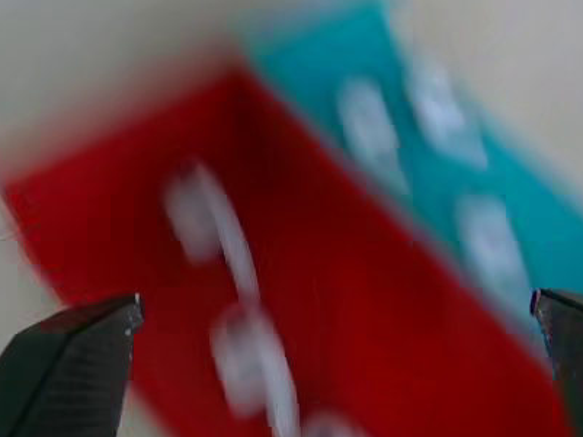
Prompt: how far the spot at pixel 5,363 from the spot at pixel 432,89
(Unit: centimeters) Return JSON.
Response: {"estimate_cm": 18.0}

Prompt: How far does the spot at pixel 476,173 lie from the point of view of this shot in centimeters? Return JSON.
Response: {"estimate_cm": 19.3}

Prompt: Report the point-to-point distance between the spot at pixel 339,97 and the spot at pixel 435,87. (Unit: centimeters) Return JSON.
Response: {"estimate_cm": 4.0}

